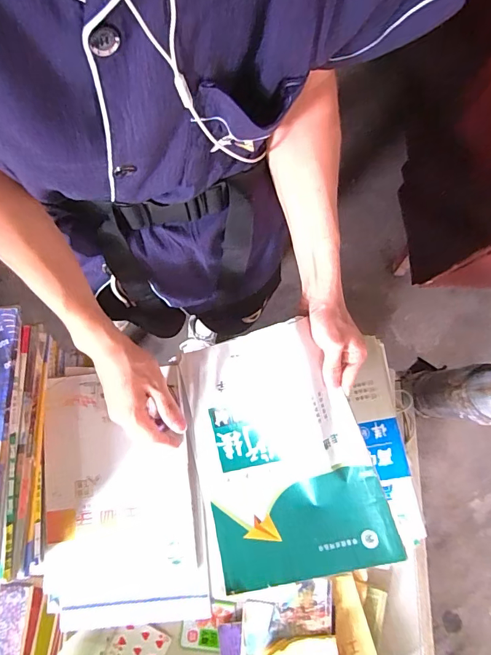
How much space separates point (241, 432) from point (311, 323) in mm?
164

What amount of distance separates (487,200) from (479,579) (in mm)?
1078

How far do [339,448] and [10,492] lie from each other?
14.91 inches

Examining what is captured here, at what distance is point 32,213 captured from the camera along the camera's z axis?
14.36 inches

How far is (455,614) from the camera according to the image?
48.68 inches

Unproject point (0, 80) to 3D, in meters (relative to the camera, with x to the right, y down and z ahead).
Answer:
(-0.131, -0.132, 0.203)

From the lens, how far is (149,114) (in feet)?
0.85

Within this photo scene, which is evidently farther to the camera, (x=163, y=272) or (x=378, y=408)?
(x=378, y=408)

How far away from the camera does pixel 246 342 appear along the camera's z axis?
494 millimetres

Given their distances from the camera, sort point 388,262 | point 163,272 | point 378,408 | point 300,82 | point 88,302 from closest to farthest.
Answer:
1. point 300,82
2. point 88,302
3. point 163,272
4. point 378,408
5. point 388,262

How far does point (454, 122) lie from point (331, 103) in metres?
0.85

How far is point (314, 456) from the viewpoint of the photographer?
0.49 m

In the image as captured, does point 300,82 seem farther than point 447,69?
No

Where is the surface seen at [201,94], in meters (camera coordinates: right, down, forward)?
(-0.029, -0.152, 0.258)

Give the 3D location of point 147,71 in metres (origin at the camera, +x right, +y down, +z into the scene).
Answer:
(-0.058, -0.152, 0.231)

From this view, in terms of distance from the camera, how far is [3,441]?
17.28 inches

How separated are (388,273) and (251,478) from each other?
114.7 cm

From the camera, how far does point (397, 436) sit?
602 mm

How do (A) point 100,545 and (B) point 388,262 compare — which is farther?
(B) point 388,262

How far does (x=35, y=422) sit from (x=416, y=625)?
0.68 metres

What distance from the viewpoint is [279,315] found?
1.32m

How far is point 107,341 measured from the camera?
40.9 cm

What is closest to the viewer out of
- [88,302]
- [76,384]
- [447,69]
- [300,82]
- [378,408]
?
[300,82]
